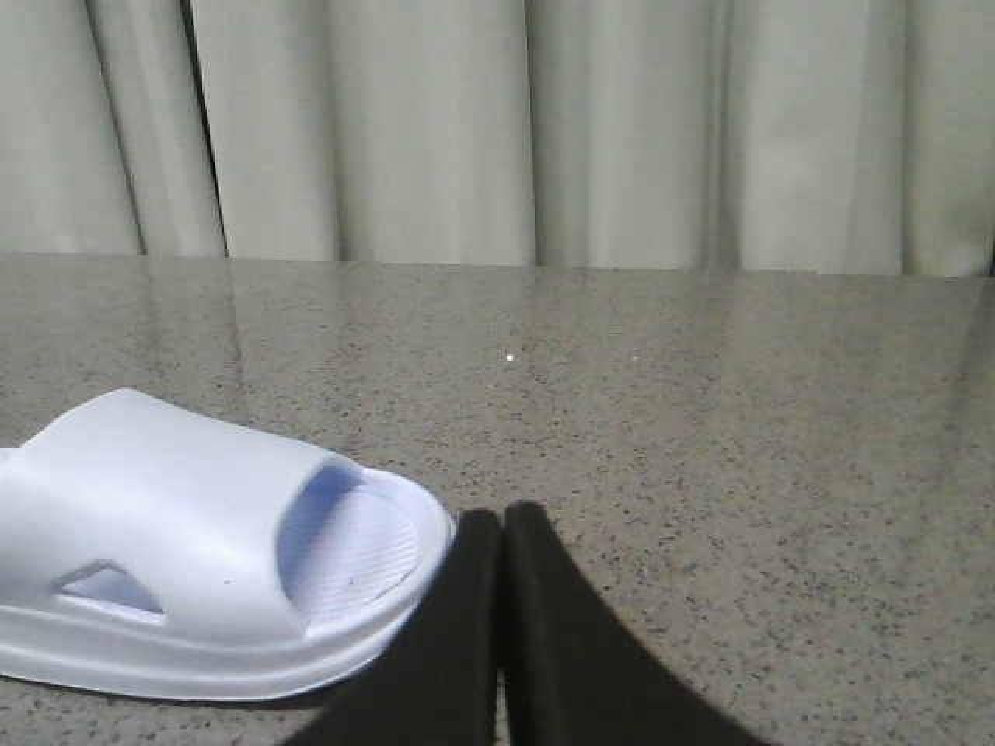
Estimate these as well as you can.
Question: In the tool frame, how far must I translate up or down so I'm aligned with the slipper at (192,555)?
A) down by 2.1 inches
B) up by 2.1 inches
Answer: A

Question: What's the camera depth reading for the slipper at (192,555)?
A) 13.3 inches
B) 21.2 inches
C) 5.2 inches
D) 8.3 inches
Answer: D

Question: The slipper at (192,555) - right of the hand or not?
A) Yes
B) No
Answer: B

